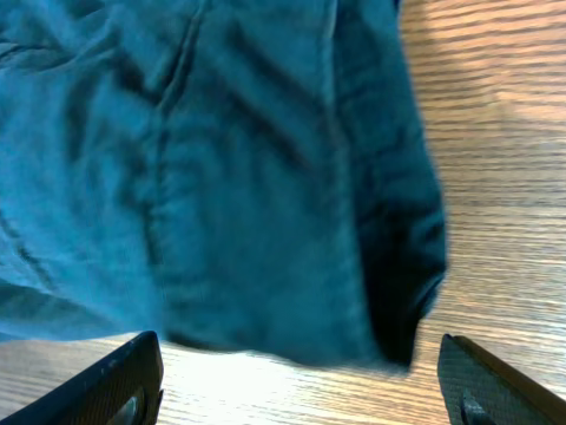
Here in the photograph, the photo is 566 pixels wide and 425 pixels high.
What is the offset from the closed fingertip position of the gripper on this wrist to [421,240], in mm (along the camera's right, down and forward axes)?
(43, -25, 39)

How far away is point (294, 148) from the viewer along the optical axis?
0.138 metres

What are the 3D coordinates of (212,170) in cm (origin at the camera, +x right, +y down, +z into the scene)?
(-2.7, -1.6, 14.9)

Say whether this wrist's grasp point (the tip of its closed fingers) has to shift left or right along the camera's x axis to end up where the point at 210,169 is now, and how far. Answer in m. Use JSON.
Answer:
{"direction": "left", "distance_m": 0.034}

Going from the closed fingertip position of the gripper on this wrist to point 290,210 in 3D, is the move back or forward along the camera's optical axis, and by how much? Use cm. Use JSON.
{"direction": "forward", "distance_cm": 4.8}

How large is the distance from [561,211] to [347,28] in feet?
0.300

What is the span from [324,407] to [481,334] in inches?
3.03

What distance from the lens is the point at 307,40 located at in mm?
127

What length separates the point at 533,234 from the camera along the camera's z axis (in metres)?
0.122

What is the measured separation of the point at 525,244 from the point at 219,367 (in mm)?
143

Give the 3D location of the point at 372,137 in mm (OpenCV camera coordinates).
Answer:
(31, -26, 129)

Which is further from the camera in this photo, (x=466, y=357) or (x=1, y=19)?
(x=1, y=19)

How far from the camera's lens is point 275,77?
0.134 metres

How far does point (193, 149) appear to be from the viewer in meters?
0.150

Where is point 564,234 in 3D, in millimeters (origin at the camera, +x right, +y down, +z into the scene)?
(92, 7, 118)

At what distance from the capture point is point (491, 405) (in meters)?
0.069

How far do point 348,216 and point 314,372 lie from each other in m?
0.076

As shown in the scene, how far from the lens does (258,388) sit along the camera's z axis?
7.12 inches

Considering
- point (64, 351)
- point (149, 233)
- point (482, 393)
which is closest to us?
point (482, 393)

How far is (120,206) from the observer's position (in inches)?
6.46

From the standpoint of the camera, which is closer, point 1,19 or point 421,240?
point 421,240

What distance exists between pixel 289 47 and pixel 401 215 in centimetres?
7.0

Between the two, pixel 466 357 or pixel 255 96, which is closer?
pixel 466 357

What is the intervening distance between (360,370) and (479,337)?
0.050 metres

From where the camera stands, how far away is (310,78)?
0.426ft

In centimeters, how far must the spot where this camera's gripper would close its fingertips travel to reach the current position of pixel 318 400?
9.1

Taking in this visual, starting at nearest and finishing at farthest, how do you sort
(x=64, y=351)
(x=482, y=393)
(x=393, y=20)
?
(x=482, y=393) < (x=393, y=20) < (x=64, y=351)
